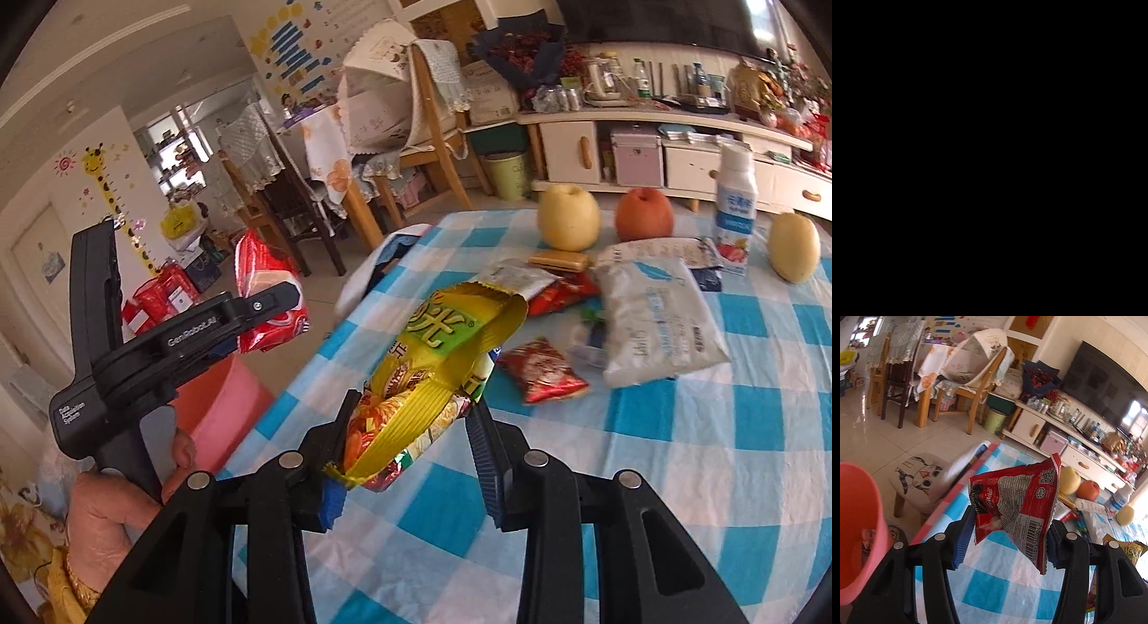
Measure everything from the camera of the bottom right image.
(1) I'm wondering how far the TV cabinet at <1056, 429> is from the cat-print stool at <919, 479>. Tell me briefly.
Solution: Best guess: 134.8 centimetres.
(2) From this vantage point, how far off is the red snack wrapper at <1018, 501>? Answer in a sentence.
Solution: It's 10.0 centimetres away.
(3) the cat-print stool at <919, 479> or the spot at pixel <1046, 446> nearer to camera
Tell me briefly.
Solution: the cat-print stool at <919, 479>
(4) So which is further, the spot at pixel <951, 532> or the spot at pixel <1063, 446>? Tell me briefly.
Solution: The spot at pixel <1063, 446>, by depth.
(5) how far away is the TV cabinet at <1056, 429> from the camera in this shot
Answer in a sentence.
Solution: The TV cabinet at <1056, 429> sits about 137.7 centimetres away.
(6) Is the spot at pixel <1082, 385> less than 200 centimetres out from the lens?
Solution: Yes
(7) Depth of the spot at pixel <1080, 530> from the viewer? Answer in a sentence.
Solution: The depth is 27.4 centimetres.
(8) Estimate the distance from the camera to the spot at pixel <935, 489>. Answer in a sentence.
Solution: It's roughly 30.4 centimetres from the lens.
